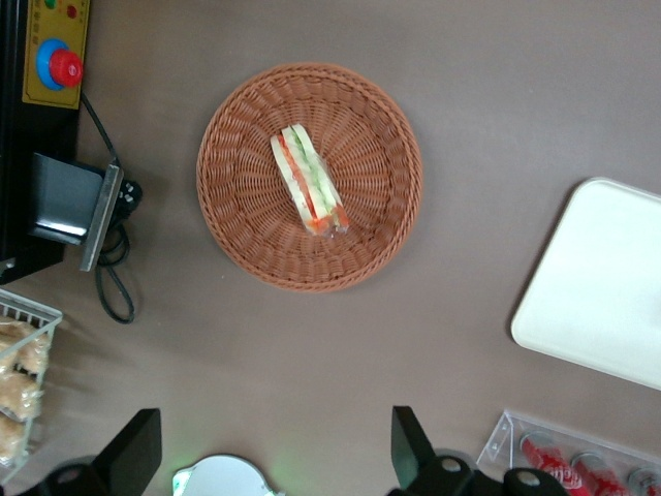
Point to the sandwich. If something is missing from the image, reply "N/A".
Answer:
(309, 191)
Can the hand, opened 0.1m, get around the basket at (244, 233)? If something is missing from the image, reply "N/A".
Answer:
no
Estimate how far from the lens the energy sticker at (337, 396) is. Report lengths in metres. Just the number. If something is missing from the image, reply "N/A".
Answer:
N/A
